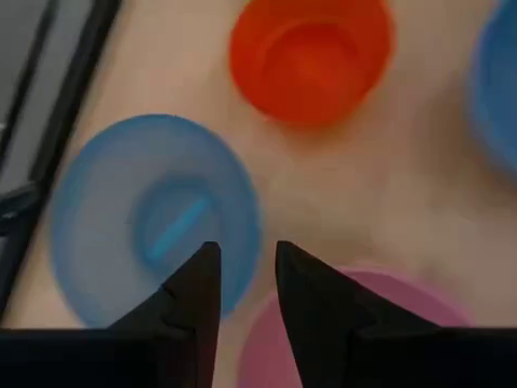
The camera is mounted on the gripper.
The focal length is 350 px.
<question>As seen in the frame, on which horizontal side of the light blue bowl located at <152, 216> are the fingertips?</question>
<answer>right</answer>
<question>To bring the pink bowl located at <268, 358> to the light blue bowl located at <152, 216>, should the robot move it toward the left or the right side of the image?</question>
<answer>left</answer>
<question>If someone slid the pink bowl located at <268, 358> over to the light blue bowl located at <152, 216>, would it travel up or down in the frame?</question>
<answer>up</answer>
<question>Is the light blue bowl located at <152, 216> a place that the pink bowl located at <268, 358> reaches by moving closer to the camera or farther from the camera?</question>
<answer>farther</answer>
